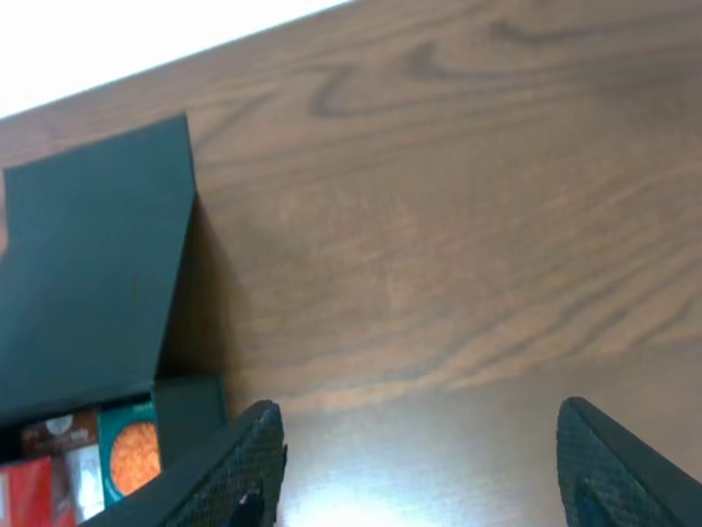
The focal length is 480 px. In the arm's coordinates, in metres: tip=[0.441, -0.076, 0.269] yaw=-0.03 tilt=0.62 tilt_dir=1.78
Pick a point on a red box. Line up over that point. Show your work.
Red box: pixel (6, 496)
Spot straight below the gripper: (476, 369)
Gap right in the image ≈ -0.330 m
Gap up in the image ≈ -0.092 m
Image right, in the arm's axes = (cos(yaw), sin(yaw)) = (cos(-0.03), sin(-0.03)) = (1.000, -0.030)
Image up, in the arm's axes = (-sin(yaw), cos(yaw)) = (0.030, 1.000)
Move = gap right × image right + gap up × image up = -0.330 × (1.000, -0.030) + (-0.092) × (0.030, 1.000) = (-0.333, -0.082) m
Target = tip + move = (0.441, -0.076) + (-0.333, -0.082) = (0.108, -0.158) m
Length of the move = √((-0.333)² + (-0.082)²) = 0.343 m
Lined up already (within 0.02 m)? 0.343 ≥ 0.02, so no
